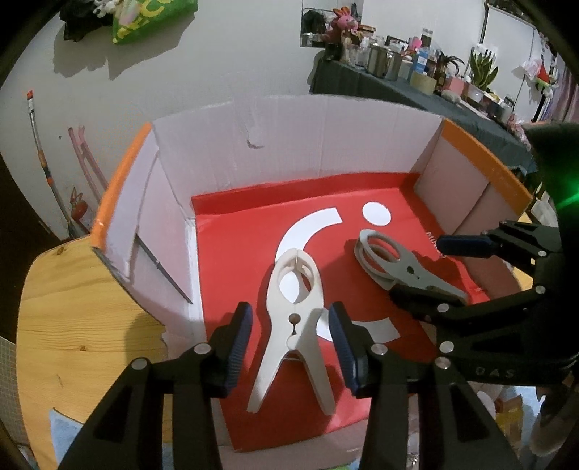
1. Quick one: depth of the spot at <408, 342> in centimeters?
14.2
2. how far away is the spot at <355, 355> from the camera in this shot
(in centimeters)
7.4
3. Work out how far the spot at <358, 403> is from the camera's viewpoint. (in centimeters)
11.7
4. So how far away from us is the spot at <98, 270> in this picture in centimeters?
17.1
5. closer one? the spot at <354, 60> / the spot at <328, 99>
spot at <328, 99>
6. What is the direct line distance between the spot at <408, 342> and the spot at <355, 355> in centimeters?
10.1
